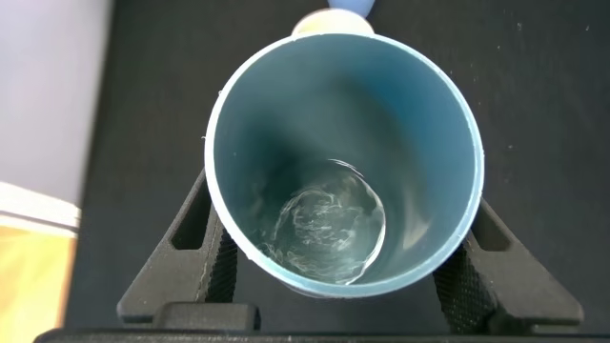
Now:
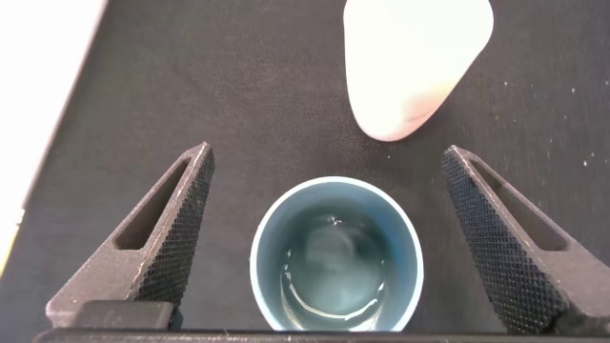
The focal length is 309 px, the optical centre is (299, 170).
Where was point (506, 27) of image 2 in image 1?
[408, 32]
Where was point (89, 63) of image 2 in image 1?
[102, 89]
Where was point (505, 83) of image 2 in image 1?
hidden
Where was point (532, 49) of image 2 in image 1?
[425, 46]
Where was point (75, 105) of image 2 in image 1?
[99, 122]
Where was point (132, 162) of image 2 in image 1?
[153, 158]
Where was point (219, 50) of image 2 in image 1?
[205, 69]
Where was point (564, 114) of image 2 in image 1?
hidden
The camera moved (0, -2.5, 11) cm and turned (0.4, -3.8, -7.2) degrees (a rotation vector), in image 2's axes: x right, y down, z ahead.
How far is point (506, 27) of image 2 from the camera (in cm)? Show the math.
In image 1: (408, 32)
Lens distortion: small
With the camera's turn undone = (408, 32) rotated by (-0.4, 3.8, 7.2) degrees = (448, 47)
Disparity in x = 448 - 506 = -58 px
Pixels from centre = 448 - 299 = 149 px
Depth = (focal length * move right - pixels from centre * move ahead) / disparity = (309 * 0 - 149 * 11) / (-58) = (0 - 1639) / (-58) = -1639 / (-58) = 28.3 cm
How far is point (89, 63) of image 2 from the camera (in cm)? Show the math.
In image 1: (102, 89)
Lens distortion: small
With the camera's turn undone = (102, 89) rotated by (-0.4, 3.8, 7.2) degrees = (141, 72)
Disparity in x = 141 - 89 = 52 px
Pixels from centre = 141 - 299 = -158 px
Depth = (focal length * move right - pixels from centre * move ahead) / disparity = (309 * 0 - (-158) * 11) / 52 = (0 - (-1738)) / 52 = 1738 / 52 = 33.4 cm
